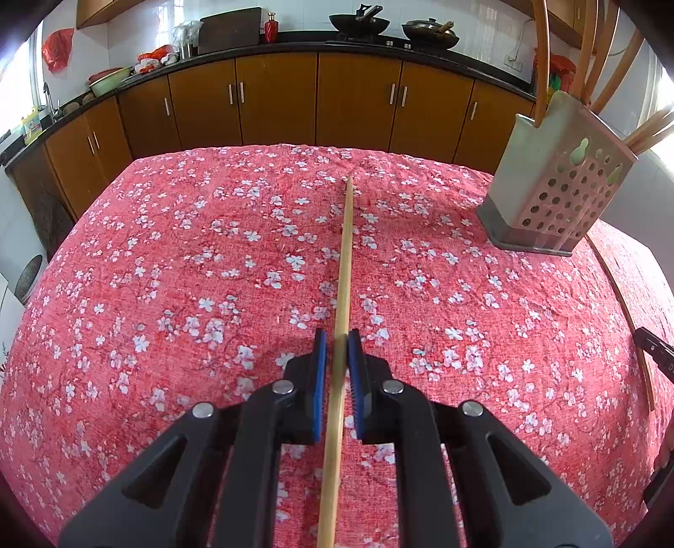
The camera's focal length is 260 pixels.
distant one of the surface at (465, 301), the surface at (256, 197) = surface at (256, 197)
depth at the surface at (530, 399) (inches) = 4.3
the surface at (183, 251) z-depth (inches) = 6.4
the surface at (416, 104) camera depth (inches) = 39.4
